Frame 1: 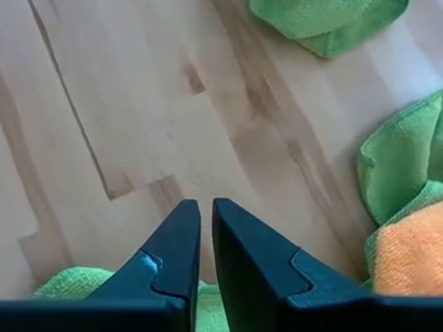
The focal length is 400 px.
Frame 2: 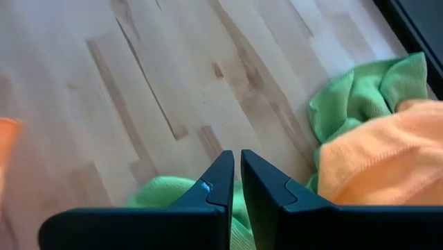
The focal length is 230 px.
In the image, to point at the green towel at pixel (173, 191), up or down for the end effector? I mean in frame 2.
down

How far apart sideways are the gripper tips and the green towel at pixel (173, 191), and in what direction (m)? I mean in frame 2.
0.059 left

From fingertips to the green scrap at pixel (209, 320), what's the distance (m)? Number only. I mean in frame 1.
0.118

